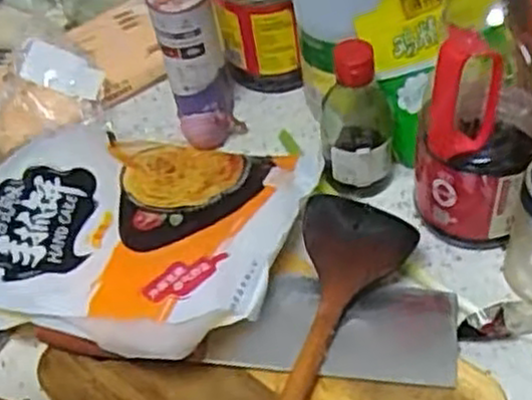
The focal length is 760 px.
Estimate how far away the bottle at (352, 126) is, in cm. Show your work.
Endpoints: (357, 39), (356, 194)
Physical span ≈ 12.7 cm
Apparent span = √((357 - 356)² + (194 - 39)²) = 155 px
Distance = focal length · physical span / apparent span = 760 · 12.7 / 155 = 62.3 cm
